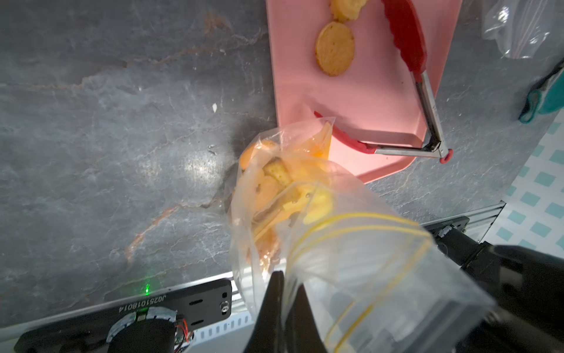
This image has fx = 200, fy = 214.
the spot at pixel 491,45 depth from viewpoint (millimeters): 280
the spot at pixel 316,61 z distance from camera (millimeters): 186
sensor-to-spot at pixel 101,51 distance (millimeters): 131
camera depth of the spot at pixel 482,83 (millimeters): 309
Euclidean distance the spot at pixel 491,45 to the spot at pixel 191,148 (millimeters): 420
depth of the spot at pixel 199,279 (millimeters): 246
